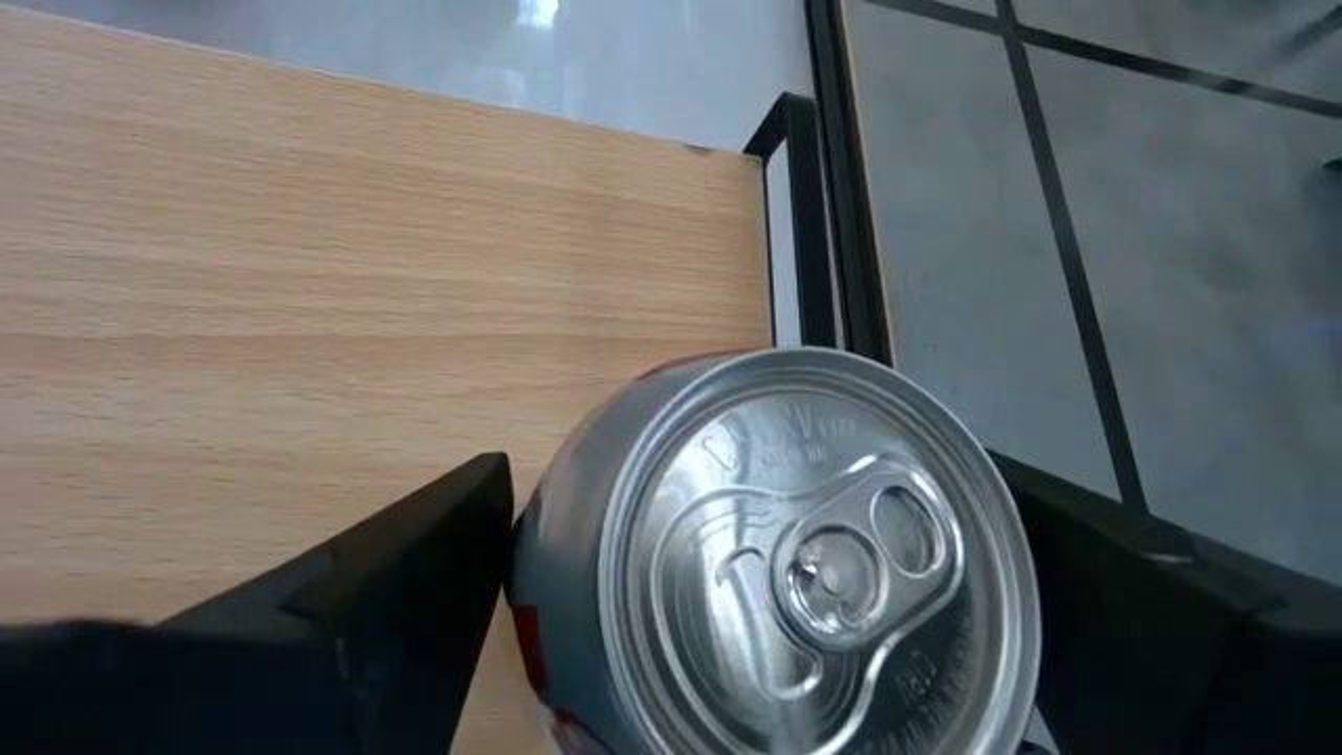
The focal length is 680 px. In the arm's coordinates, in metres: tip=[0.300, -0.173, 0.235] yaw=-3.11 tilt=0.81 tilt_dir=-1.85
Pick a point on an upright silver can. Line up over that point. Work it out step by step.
Upright silver can: pixel (787, 556)
Spot straight below the gripper: (734, 489)
Offset right in the image ~ -0.005 m (as if seen from straight overhead; perspective puts the point's pixel right of the landing spot)
Offset up in the image ~ -0.014 m
Image right, in the arm's axes = (cos(yaw), sin(yaw)) = (cos(-3.11), sin(-3.11)) = (-1.000, -0.032)
Image up, in the arm's axes = (-sin(yaw), cos(yaw)) = (0.032, -1.000)
Move = offset right * image right + offset up * image up = -0.005 * (-1.000, -0.032) + (-0.014) * (0.032, -1.000) = (0.005, 0.014) m
Goal = tip + move = (0.300, -0.173) + (0.005, 0.014) = (0.305, -0.159) m
Length of the move = sqrt(0.005**2 + 0.014**2) = 0.015 m
Already lined up (within 0.02 m)? 0.015 < 0.02, so yes
